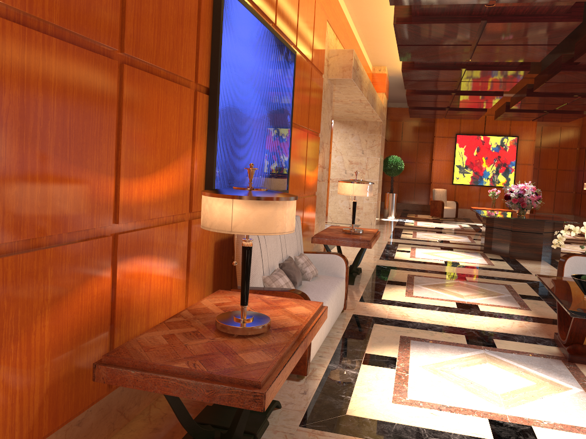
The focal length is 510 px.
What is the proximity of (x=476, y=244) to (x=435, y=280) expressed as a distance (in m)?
4.46

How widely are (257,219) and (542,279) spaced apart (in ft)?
11.8

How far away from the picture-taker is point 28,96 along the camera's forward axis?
1799 mm

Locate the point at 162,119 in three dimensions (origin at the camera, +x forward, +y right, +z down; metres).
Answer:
(2.73, -0.70, -0.43)

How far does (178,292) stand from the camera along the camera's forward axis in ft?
10.1

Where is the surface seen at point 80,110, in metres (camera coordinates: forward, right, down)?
(2.08, -0.87, -0.37)

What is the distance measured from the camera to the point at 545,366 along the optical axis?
3870 millimetres

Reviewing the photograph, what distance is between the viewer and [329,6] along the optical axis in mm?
7123

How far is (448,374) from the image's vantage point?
361 cm

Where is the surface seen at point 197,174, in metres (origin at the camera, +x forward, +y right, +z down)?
(3.21, -0.60, -0.16)

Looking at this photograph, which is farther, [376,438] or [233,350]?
[376,438]

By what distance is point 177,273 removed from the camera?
3029mm

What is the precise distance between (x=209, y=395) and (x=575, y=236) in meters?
13.9

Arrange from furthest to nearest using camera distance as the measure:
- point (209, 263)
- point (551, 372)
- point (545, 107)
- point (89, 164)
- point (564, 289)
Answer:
point (545, 107), point (564, 289), point (551, 372), point (209, 263), point (89, 164)

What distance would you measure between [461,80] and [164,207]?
8.49 meters

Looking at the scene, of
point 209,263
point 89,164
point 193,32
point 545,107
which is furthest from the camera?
point 545,107

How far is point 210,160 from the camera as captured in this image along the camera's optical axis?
3310 millimetres

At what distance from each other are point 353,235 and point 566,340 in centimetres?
276

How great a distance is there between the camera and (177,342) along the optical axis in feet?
7.36

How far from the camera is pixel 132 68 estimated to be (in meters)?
2.42

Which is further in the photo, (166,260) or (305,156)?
(305,156)

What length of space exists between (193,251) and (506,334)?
3.05 meters

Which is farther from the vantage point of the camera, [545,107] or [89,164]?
[545,107]
